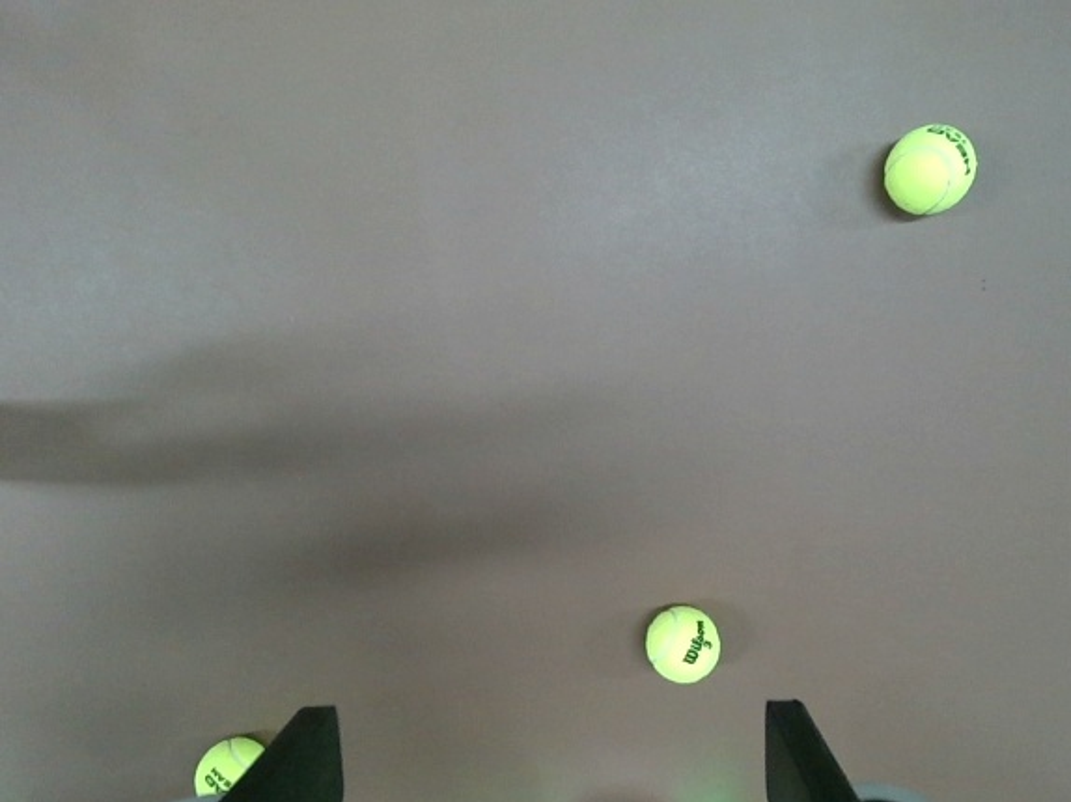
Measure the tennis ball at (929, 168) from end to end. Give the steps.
Actual size ≈ 6.5 cm
Opposite edges: (900, 140), (960, 199)
Size in pixels = √((960 - 900)² + (199 - 140)²) = 84 px
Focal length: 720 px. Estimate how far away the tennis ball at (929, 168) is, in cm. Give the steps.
Distance from the camera = focal length · actual size / size in pixels = 720 · 6.5 / 84 = 55.7 cm
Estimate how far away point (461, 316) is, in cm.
63.6
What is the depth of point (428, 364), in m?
0.647
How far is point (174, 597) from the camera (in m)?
0.704
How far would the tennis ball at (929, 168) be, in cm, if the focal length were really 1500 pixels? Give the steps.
Distance from the camera = focal length · actual size / size in pixels = 1500 · 6.5 / 84 = 116.1 cm
